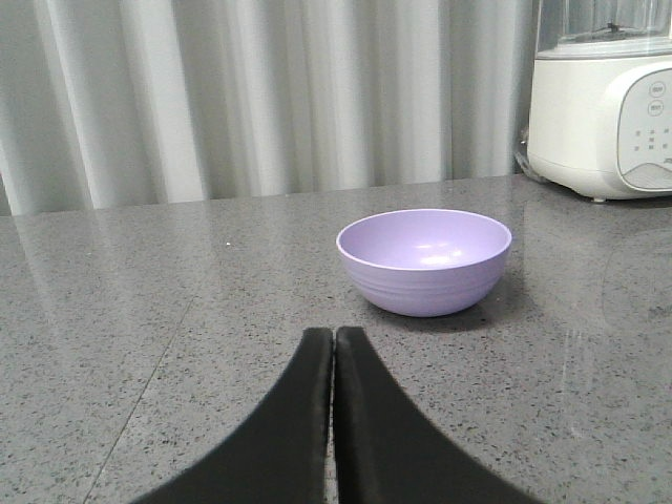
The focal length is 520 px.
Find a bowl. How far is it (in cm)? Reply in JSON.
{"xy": [425, 259], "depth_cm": 46.5}
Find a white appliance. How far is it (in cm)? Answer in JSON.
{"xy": [602, 100], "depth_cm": 57.3}
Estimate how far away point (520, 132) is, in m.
0.786
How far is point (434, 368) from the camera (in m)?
0.345
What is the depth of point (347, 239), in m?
0.435
